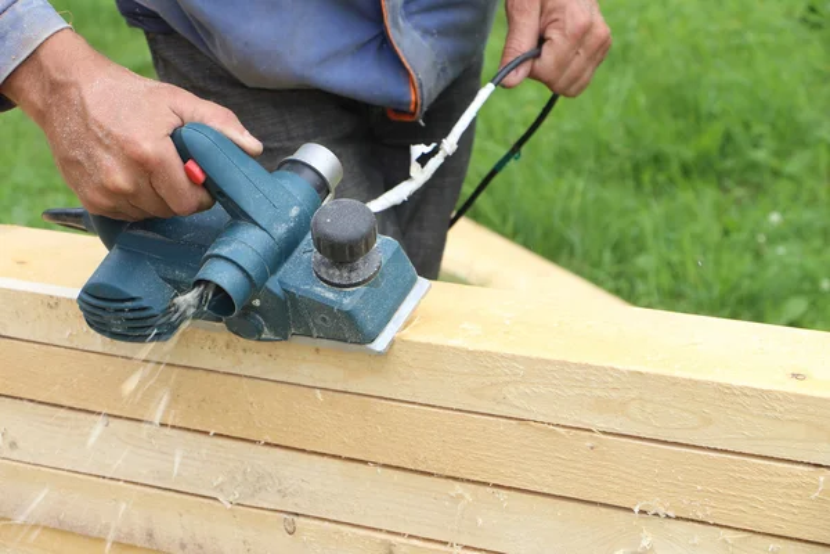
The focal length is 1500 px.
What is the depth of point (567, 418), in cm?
109.5
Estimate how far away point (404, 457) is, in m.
1.15
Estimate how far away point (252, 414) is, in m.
1.17
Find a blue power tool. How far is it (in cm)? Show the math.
Position in the image: (251, 256)
Edges: (43, 218), (428, 281)
Apparent span = sqrt((428 - 43)**2 + (281 - 218)**2) = 390 px
Real span ~ 28.0 cm
Distance from the camera = focal length * real span / apparent span = 1500 * 28.0 / 390 = 107.7 cm
